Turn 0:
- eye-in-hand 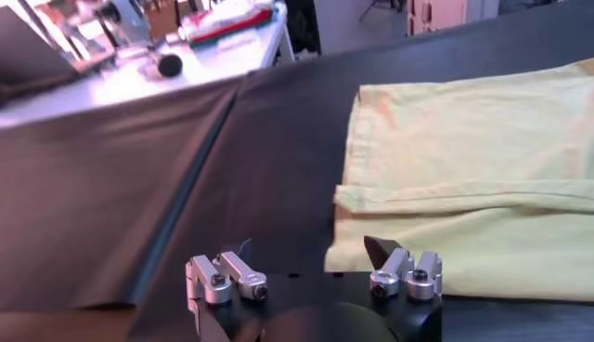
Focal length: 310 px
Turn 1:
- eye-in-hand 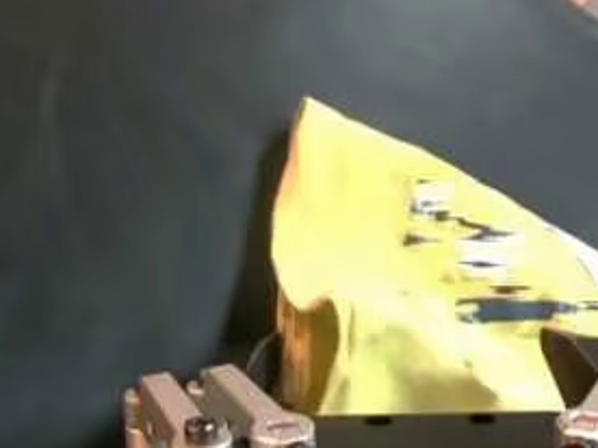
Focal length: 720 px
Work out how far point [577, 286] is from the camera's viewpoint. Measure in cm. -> 28.4 cm
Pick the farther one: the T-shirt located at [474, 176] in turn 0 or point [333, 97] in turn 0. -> point [333, 97] in turn 0
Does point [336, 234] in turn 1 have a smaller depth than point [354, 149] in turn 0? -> yes
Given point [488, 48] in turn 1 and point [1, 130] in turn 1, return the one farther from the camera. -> point [488, 48] in turn 1
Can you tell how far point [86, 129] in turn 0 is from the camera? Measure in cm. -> 67.4 cm
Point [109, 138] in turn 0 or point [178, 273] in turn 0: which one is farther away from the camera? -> point [109, 138] in turn 0
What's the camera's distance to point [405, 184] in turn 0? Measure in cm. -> 32.1 cm
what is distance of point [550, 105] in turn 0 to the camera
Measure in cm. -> 35.3 cm
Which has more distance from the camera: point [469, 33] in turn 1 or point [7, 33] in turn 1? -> point [469, 33] in turn 1
